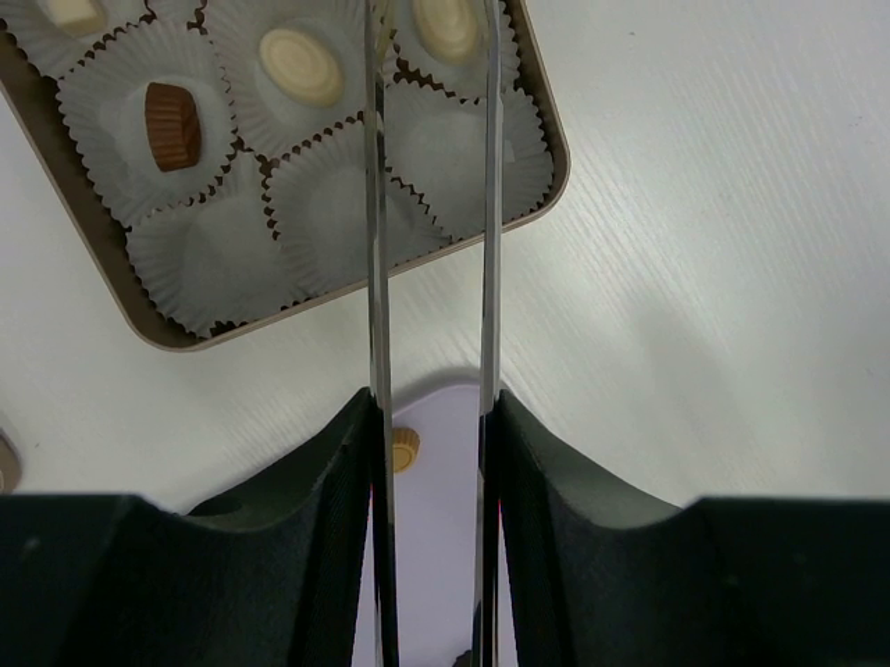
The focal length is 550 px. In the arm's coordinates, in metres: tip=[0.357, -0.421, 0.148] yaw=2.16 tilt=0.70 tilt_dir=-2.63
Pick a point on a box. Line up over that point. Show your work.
Box: at (29, 91)
Where the gripper would land: (419, 326)
Offset right in the image ≈ -0.146 m
Offset up in the image ≈ 0.099 m
Image right, in the arm's axes = (cos(yaw), sin(yaw)) = (cos(2.16), sin(2.16)) = (-0.556, 0.831)
Image up, in the arm's axes = (-sin(yaw), cos(yaw)) = (-0.831, -0.556)
Move = offset right × image right + offset up × image up = -0.146 × (-0.556, 0.831) + 0.099 × (-0.831, -0.556) = (-0.001, -0.176) m
Target = tip + move = (0.357, -0.421) + (-0.001, -0.176) = (0.356, -0.597) m
Distance to move = √((-0.001)² + (-0.176)²) = 0.176 m
Lined up to begin with (within 0.02 m)? 0.176 ≥ 0.02, so no
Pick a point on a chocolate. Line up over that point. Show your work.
Chocolate: at (171, 111)
Where the gripper would land: (419, 326)
Offset right in the image ≈ -0.101 m
Offset up in the image ≈ 0.095 m
Image right, in the arm's axes = (cos(yaw), sin(yaw)) = (cos(2.16), sin(2.16)) = (-0.556, 0.831)
Image up, in the arm's axes = (-sin(yaw), cos(yaw)) = (-0.831, -0.556)
Move = offset right × image right + offset up × image up = -0.101 × (-0.556, 0.831) + 0.095 × (-0.831, -0.556) = (-0.023, -0.137) m
Target = tip + move = (0.357, -0.421) + (-0.023, -0.137) = (0.334, -0.558) m
Distance to move = √((-0.023)² + (-0.137)²) = 0.139 m
Lined up to begin with (within 0.02 m)? 0.139 ≥ 0.02, so no
